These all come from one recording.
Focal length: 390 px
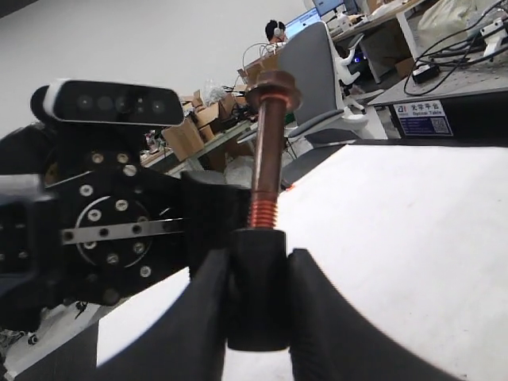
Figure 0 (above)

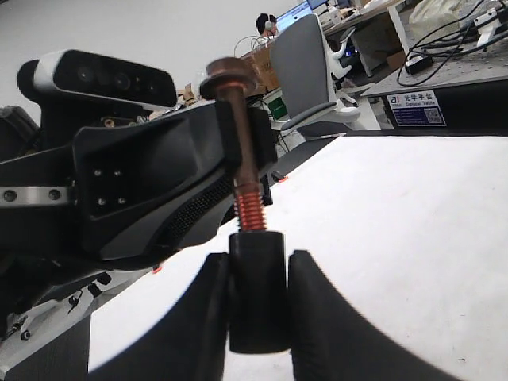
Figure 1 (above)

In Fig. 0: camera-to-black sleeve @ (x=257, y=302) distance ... 0.105 m
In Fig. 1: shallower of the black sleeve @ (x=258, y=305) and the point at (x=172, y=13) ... the black sleeve @ (x=258, y=305)
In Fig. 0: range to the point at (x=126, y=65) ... 3.079 m
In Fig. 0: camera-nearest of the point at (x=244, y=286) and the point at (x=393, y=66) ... the point at (x=244, y=286)
